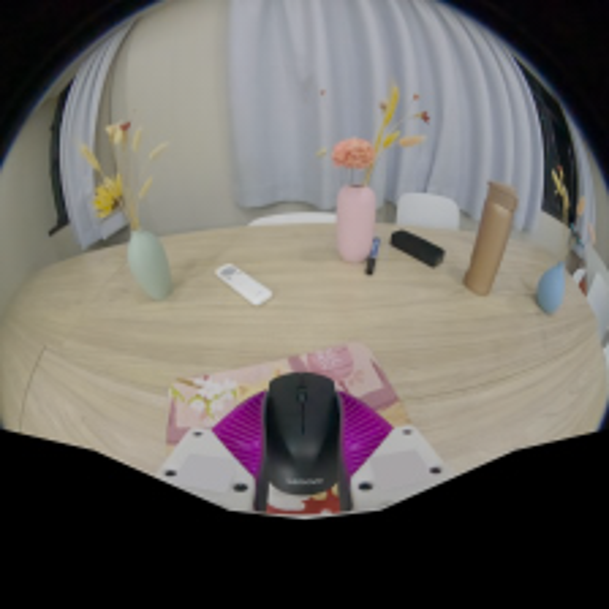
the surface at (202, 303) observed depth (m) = 0.375
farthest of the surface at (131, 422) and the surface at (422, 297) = surface at (422, 297)
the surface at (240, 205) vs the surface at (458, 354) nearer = surface at (458, 354)
